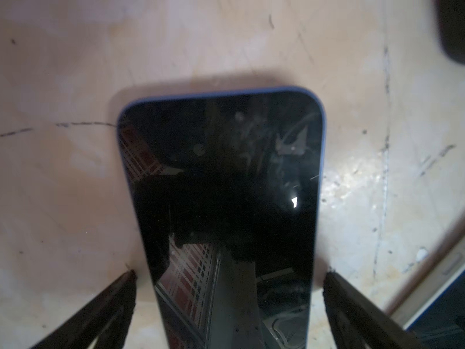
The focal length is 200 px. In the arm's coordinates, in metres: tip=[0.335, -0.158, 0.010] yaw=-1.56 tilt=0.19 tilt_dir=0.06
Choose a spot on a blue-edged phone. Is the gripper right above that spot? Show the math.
Blue-edged phone: at (218, 169)
Going straight down, the gripper lands at: (228, 286)
Error right in the picture ~ -0.003 m
Error up in the picture ~ 0.056 m
Picture right, in the arm's axes = (cos(yaw), sin(yaw)) = (cos(-1.56), sin(-1.56)) = (0.011, -1.000)
Picture up, in the arm's axes = (-sin(yaw), cos(yaw)) = (1.000, 0.011)
Move = error right * picture right + error up * picture up = -0.003 * (0.011, -1.000) + 0.056 * (1.000, 0.011) = (0.056, 0.004) m
Target = tip + move = (0.335, -0.158) + (0.056, 0.004) = (0.391, -0.154) m
Length of the move = sqrt(0.056**2 + 0.004**2) = 0.056 m
Lined up (within 0.02 m)? 0.056 >= 0.02, so no
